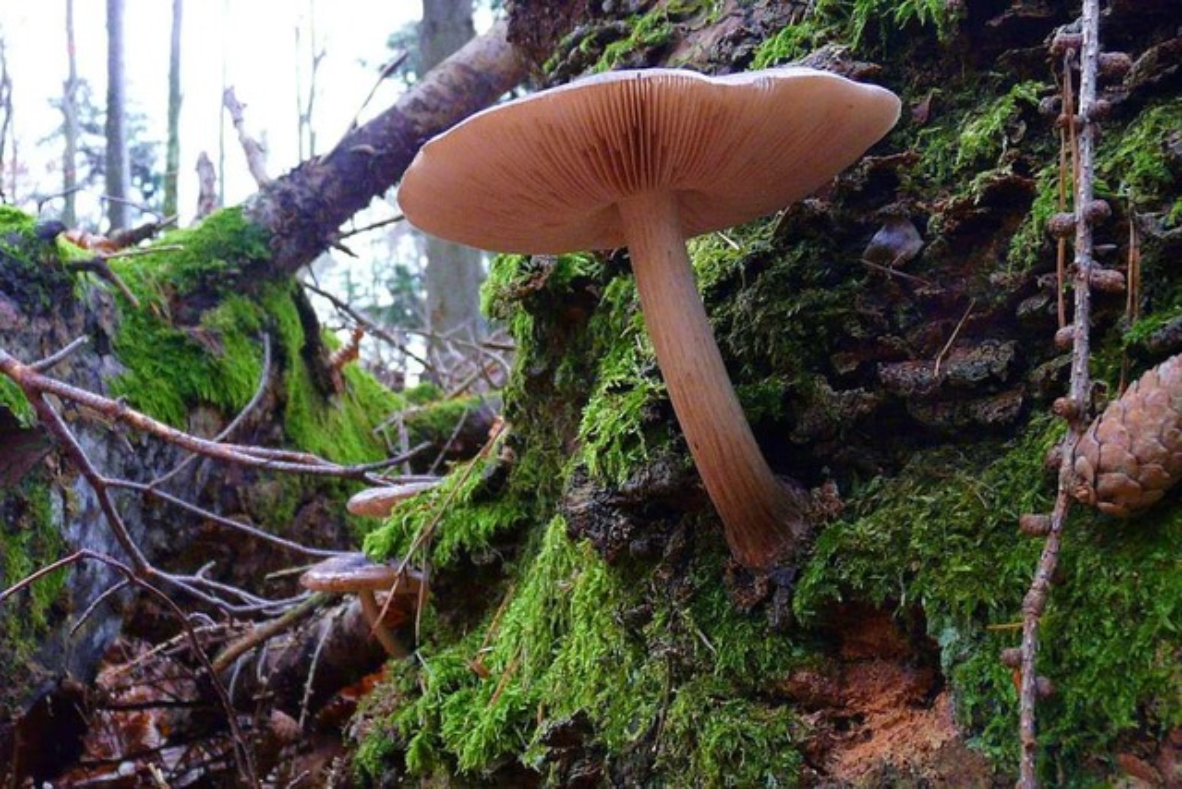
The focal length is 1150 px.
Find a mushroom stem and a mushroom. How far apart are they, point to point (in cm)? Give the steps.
Mushroom stem: at (704, 388), depth ≈ 23.0 cm
Mushroom: at (651, 207), depth ≈ 24.2 cm
Difference in the image plane ≈ 3.9 cm
Depth difference = 24.2 - 23.0 = 1.2 cm
Total distance = √(difference in the image plane² + depth difference²) = √(3.9² + 1.2²) = 4.1 cm
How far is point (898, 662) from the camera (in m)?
0.212
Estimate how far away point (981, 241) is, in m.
0.233
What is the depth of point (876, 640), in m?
0.215
